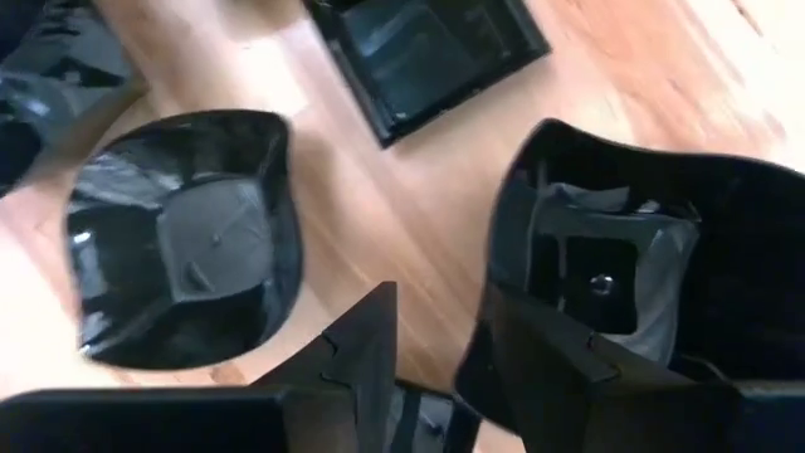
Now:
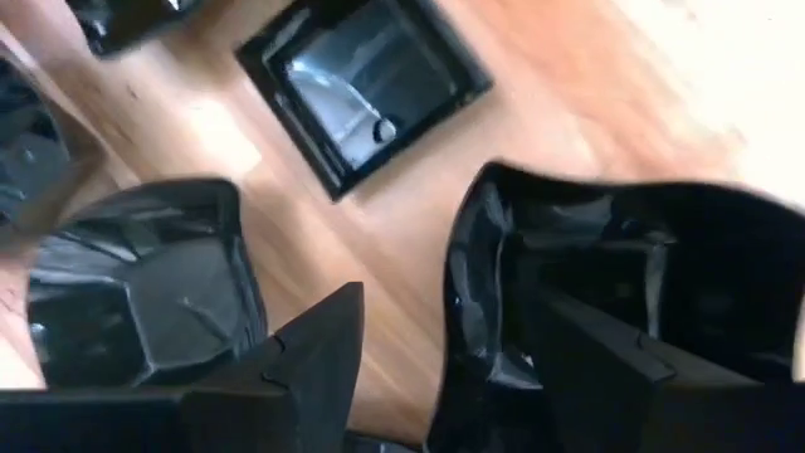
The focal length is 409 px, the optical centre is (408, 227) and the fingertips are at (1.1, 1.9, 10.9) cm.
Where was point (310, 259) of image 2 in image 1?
[345, 207]
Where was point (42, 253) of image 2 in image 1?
[90, 169]
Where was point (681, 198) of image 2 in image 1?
[721, 173]
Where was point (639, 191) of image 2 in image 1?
[679, 166]
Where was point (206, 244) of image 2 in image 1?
[247, 181]
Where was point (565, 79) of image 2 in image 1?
[615, 57]
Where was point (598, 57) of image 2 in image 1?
[649, 38]
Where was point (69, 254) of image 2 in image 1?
[114, 174]
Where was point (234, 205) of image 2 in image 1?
[282, 144]
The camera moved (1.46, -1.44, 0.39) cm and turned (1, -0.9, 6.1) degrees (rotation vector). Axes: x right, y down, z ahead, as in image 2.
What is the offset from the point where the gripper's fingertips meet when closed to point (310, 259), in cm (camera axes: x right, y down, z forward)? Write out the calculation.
Same point in image 1: (345, 207)
Lens distortion: small
Without the rotation = (345, 207) rotated by (-1, 0.9, -6.1) degrees = (350, 221)
Parallax in x = 350 - 310 = 40 px
Pixels from centre = 350 - 408 = -58 px
Depth = (focal length * move right - pixels from centre * move ahead) / parallax = (409 * 1.46 - (-58) * 0.39) / 40 = (597.14 - (-22.62)) / 40 = 619.76 / 40 = 15.5 cm
Right of the camera = (x - centre x) * depth / focal length = (310 - 408) * 15.5 / 409 = -3.7 cm
Down from the camera = (y - centre y) * depth / focal length = (259 - 227) * 15.5 / 409 = 1.2 cm
Offset = (right, down, depth) - fingertips = (-3.7, 1.2, 15.5) - (1.1, 1.9, 10.9) = (-4.8, -0.7, 4.6) cm
Between the fingers? no
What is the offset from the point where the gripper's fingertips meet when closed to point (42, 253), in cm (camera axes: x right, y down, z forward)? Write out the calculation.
Same point in image 1: (90, 169)
Lens distortion: small
Without the rotation = (90, 169) rotated by (-1, 0.9, -6.1) degrees = (97, 210)
Parallax in x = 97 - 42 = 55 px
Pixels from centre = 97 - 408 = -311 px
Depth = (focal length * move right - pixels from centre * move ahead) / parallax = (409 * 1.46 - (-311) * 0.39) / 55 = (597.14 - (-121.29)) / 55 = 718.43 / 55 = 13.1 cm
Right of the camera: about -11.9 cm
Down from the camera: about 0.9 cm
Offset = (right, down, depth) - fingertips = (-11.9, 0.9, 13.1) - (1.1, 1.9, 10.9) = (-13.0, -1.0, 2.2) cm
Between the fingers? no
